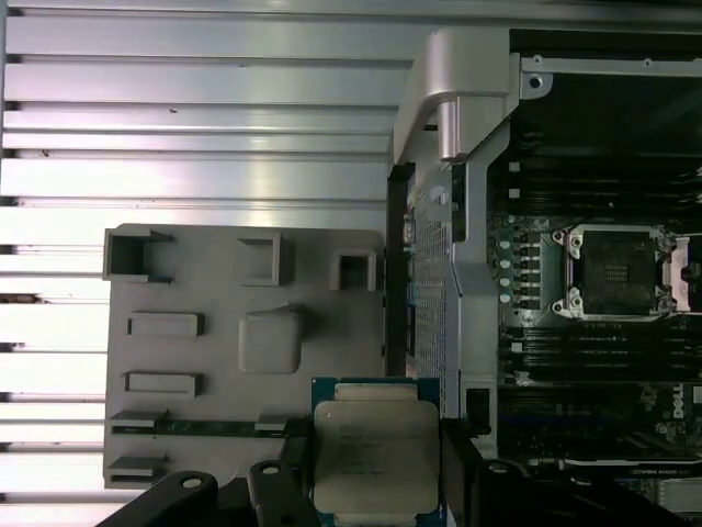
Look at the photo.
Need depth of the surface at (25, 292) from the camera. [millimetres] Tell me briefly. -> Relative to the camera, the surface at (25, 292) sits at a depth of 351 mm.
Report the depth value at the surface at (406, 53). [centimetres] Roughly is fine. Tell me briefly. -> From where the picture was taken, the surface at (406, 53) is about 36 cm away.
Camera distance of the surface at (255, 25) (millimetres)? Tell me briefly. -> Relative to the camera, the surface at (255, 25) sits at a depth of 361 mm.
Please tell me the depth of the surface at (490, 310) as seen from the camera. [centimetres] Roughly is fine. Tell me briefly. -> The estimated depth of the surface at (490, 310) from the camera is 19 cm.
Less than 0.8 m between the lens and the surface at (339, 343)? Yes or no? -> yes
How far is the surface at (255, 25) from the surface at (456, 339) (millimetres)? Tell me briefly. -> The distance separating the surface at (255, 25) and the surface at (456, 339) is roughly 318 mm.
